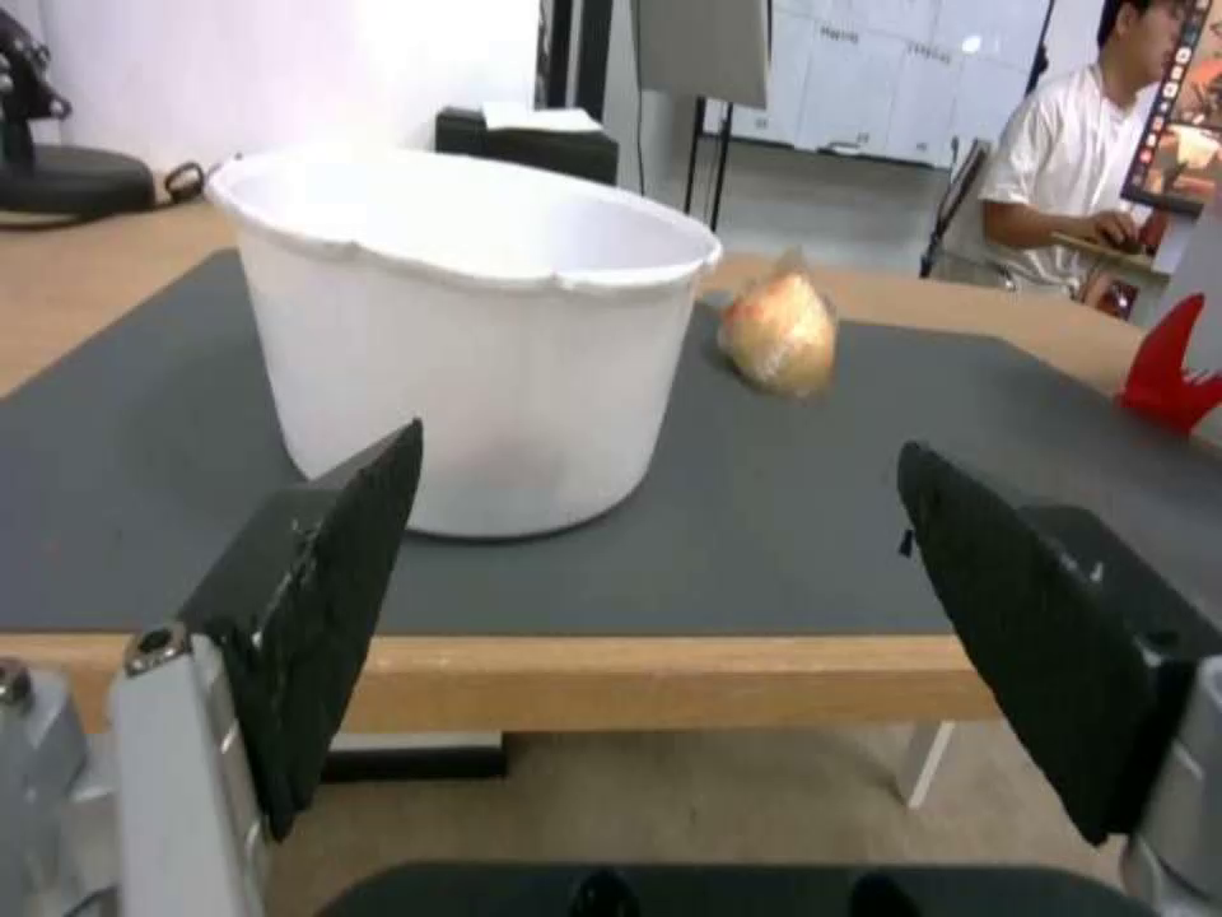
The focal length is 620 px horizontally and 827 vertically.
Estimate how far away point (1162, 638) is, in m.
0.076
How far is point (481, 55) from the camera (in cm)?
75.9
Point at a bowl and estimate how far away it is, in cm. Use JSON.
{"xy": [470, 330], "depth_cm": 23.1}
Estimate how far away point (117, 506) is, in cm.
25.8
